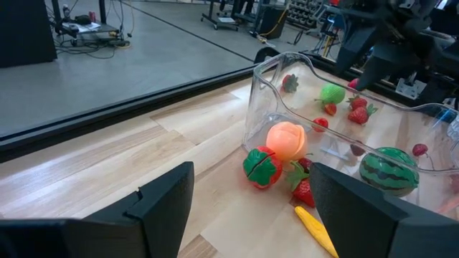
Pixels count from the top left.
For grasp planning: is the width of the red tomato located at (x=261, y=167) less than 3 centimeters? No
Must the strawberry located at (x=304, y=190) go left or right to be in the horizontal centre of the picture? left
